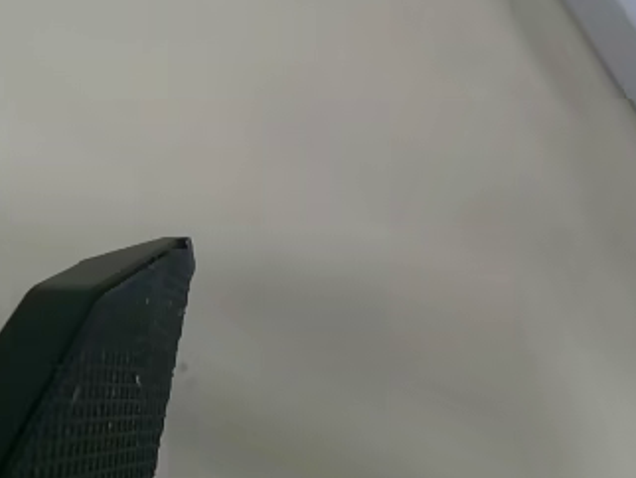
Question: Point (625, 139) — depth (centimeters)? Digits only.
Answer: 21.0

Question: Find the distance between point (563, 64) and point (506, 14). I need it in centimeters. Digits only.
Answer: 2.6

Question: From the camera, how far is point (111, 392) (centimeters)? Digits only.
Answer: 7.7

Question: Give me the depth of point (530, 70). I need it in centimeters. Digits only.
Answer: 22.4

